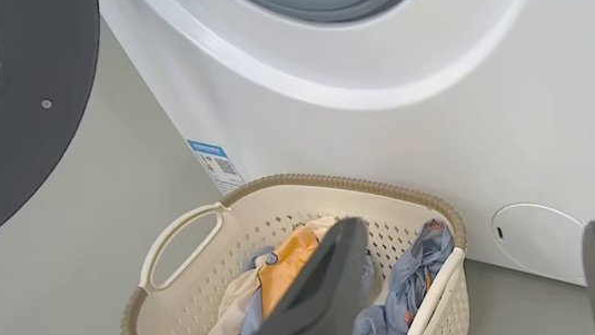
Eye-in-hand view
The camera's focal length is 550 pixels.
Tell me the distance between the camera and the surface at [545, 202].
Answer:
~44.0 centimeters.
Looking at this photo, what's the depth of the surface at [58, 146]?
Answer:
~57.2 centimeters.
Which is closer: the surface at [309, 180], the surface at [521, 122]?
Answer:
The surface at [521, 122].
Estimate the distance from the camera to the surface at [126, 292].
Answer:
~78.4 centimeters.
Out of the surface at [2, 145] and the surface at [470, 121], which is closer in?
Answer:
The surface at [470, 121].
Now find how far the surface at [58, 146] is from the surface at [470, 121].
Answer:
~37.3 centimeters.
